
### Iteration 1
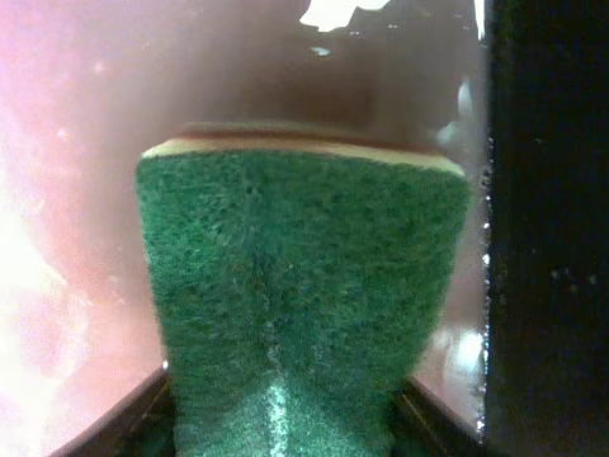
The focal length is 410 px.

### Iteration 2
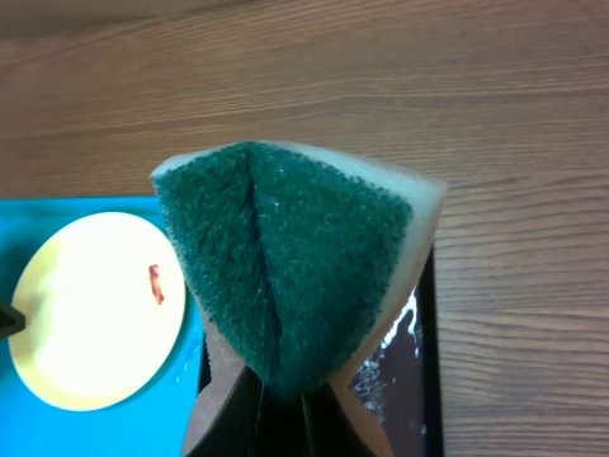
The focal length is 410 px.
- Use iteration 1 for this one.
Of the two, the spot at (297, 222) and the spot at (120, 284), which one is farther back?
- Looks like the spot at (120, 284).
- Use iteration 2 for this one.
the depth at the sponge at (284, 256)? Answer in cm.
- Depth: 7.9cm.
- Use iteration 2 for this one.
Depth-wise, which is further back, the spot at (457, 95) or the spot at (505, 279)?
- The spot at (457, 95) is the farther one.
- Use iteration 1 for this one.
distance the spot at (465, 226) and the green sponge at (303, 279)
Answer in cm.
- Looks like 4.4cm.
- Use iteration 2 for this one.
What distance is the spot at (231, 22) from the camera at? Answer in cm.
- About 49.3cm from the camera.
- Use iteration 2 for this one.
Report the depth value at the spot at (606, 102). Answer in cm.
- 39.0cm from the camera.
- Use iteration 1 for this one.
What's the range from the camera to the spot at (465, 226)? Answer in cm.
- Estimated at 9.5cm.
